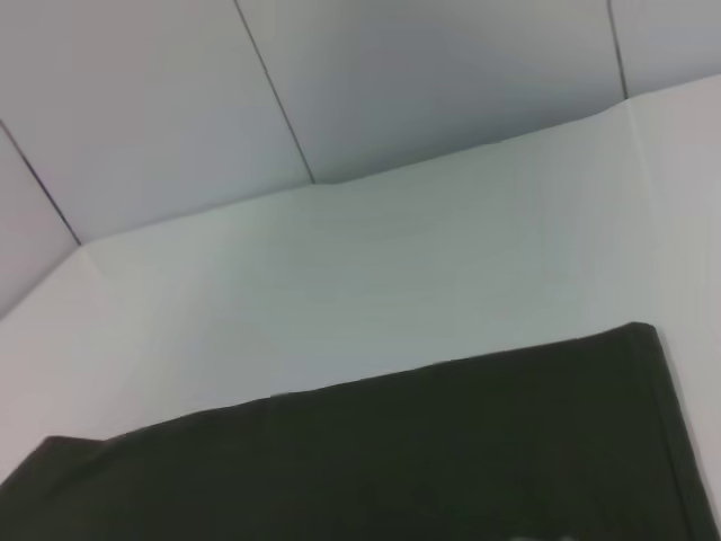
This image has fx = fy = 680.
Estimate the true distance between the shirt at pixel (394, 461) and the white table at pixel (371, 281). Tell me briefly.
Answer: Just about 9.3 in.
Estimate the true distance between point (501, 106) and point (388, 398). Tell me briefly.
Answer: Just about 18.1 in.
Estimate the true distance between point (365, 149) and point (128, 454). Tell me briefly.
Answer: Just about 19.1 in.
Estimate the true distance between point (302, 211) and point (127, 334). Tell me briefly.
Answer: Just about 10.0 in.
